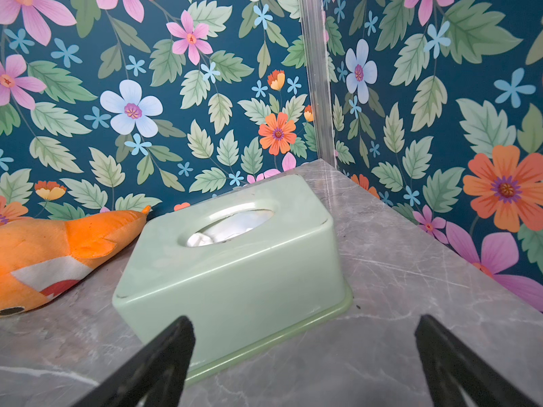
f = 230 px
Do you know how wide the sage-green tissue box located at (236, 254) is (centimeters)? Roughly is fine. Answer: 17 cm
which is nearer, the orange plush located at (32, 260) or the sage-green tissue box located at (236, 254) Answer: The sage-green tissue box
